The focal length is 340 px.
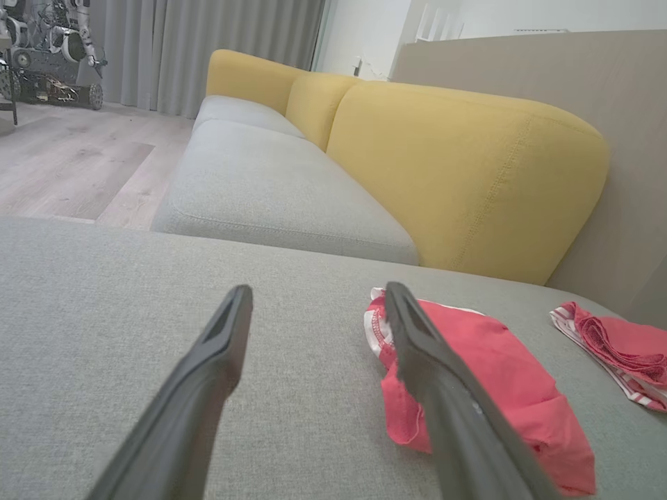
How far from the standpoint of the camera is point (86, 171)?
1.484 meters

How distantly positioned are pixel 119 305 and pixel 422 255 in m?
0.683

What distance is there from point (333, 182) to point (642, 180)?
68.0cm

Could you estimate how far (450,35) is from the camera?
175.8 cm

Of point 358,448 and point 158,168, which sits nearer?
point 358,448

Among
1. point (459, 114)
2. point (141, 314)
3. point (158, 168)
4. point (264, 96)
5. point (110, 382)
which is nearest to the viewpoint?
point (110, 382)

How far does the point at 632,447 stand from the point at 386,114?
1.038 meters

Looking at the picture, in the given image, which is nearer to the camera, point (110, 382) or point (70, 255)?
point (110, 382)

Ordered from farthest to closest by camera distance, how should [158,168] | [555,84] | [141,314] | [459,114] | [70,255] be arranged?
1. [158,168]
2. [555,84]
3. [459,114]
4. [70,255]
5. [141,314]

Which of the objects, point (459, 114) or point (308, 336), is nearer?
point (308, 336)

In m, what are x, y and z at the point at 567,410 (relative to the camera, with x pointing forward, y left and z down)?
(0.249, -0.173, 0.119)

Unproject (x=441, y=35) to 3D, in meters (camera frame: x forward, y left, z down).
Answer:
(1.747, -0.540, -1.077)

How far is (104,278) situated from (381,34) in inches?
85.09

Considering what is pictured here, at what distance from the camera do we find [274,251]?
476 millimetres

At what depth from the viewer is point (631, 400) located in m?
0.364

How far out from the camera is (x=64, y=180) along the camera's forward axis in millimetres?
1330

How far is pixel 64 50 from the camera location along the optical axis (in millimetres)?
2487

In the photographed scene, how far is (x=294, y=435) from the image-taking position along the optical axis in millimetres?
222

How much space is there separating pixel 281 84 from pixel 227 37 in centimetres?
107.1

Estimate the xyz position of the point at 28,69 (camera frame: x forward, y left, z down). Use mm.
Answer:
(2292, 2198, -1315)

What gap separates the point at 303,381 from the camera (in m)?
0.262

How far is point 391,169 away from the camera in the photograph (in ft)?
3.384

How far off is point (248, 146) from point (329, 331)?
0.867 m
